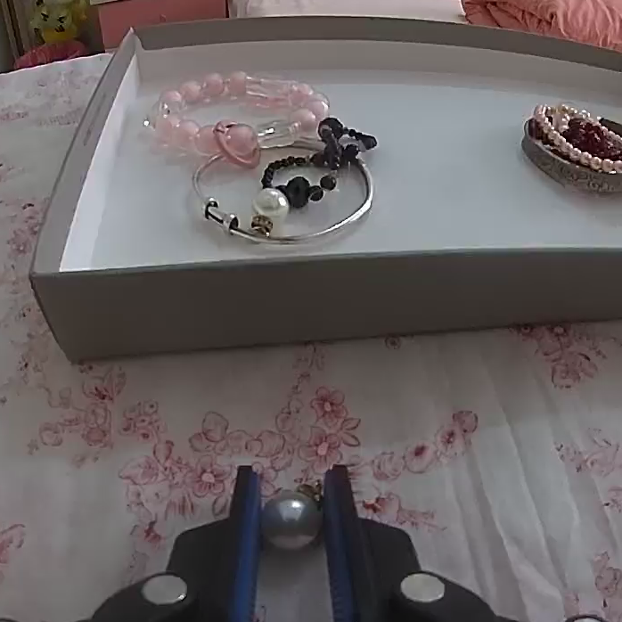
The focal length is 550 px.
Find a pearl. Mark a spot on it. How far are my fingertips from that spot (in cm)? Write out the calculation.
Where the fingertips would meet: pixel (291, 496), depth: about 13.1 cm
Pearl: pixel (291, 521), depth: about 11.5 cm
Forward = object depth - fingertip depth = 11.5 - 13.1 = -1.6 cm
Right of the fingertips: about 0.0 cm
Down from the fingertips: about 0.2 cm
Total distance = sqrt(forward^2 + right^2 + down^2) = sqrt((-1.6)^2 + 0.0^2 + 0.2^2) = 1.6 cm
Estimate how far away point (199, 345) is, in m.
0.150
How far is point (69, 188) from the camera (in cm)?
16.0
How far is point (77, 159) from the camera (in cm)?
17.0
